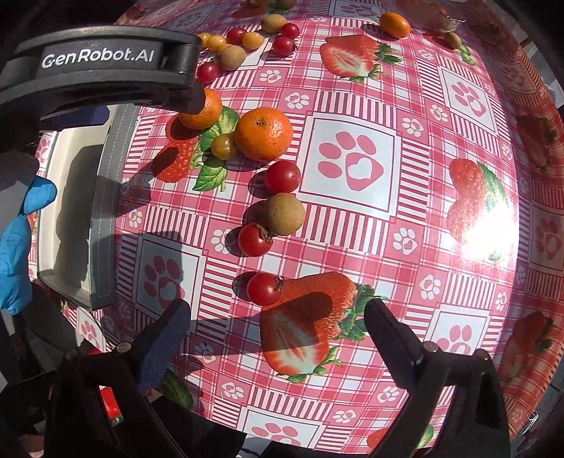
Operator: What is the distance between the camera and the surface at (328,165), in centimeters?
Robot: 14.3 centimeters.
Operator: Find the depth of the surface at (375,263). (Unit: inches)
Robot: 5.4 inches.
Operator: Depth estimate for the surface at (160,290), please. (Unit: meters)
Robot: 0.164 meters.
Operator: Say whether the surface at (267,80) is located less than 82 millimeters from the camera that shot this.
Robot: No.
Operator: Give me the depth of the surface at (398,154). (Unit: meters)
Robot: 0.136 meters.
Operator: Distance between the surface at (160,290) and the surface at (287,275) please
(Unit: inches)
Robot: 4.3 inches.
